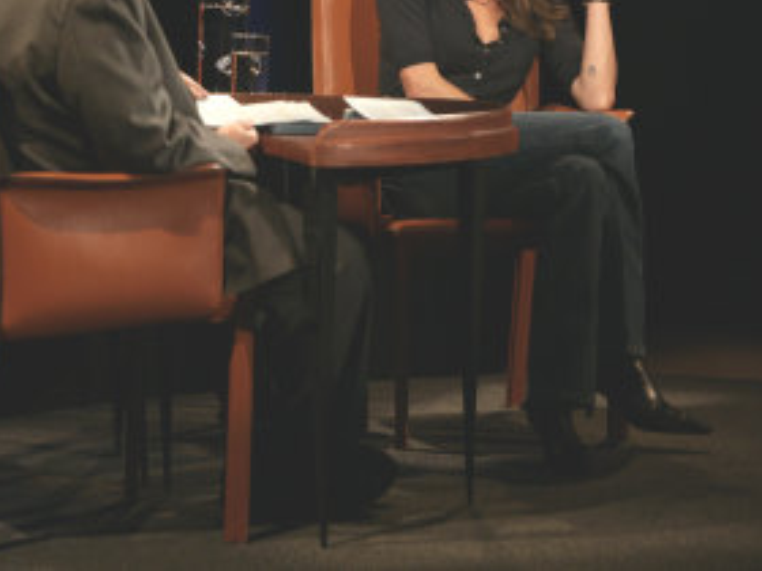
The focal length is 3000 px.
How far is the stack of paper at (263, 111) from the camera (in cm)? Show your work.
Opposite edges: (200, 116), (328, 117)
Physical size ≈ 23.2 cm
Size in the image = sqrt((328 - 200)^2 + (117 - 116)^2) = 128 px
Depth = focal length * physical size / size in the image = 3000 * 23.2 / 128 = 543.8 cm
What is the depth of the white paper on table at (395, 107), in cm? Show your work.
Opposite edges: (348, 107), (431, 111)
Physical size ≈ 15.0 cm
Size in the image = sqrt((431 - 348)^2 + (111 - 107)^2) = 83 px
Depth = focal length * physical size / size in the image = 3000 * 15.0 / 83 = 542.2 cm
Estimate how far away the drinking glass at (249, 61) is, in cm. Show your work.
Opposite edges: (249, 31), (249, 93)
Physical size ≈ 13.3 cm
Size in the image = 93 - 31 = 62 px
Depth = focal length * physical size / size in the image = 3000 * 13.3 / 62 = 643.5 cm
